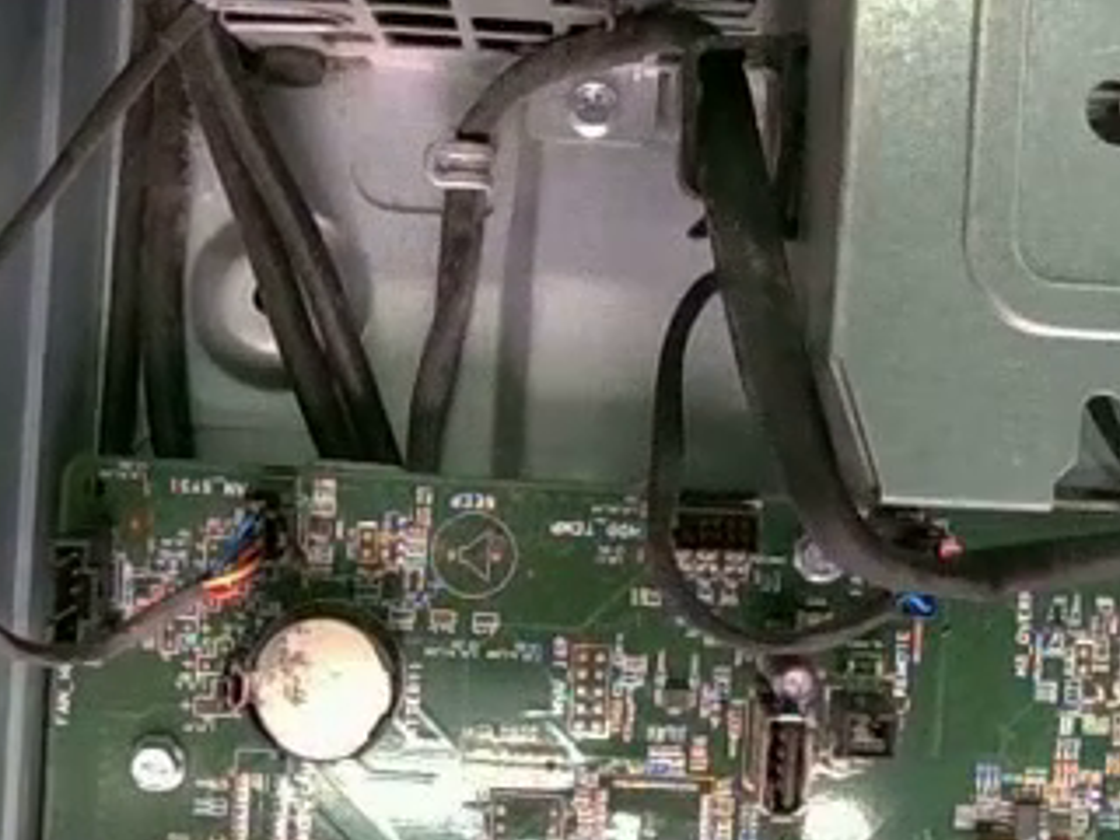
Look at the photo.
### how far away is the metal drive bracket from the camera in this shot
4.8in.

### What does the coin battery measure across?
0.9in.

### Find the depth of the coin battery.
7.6in.

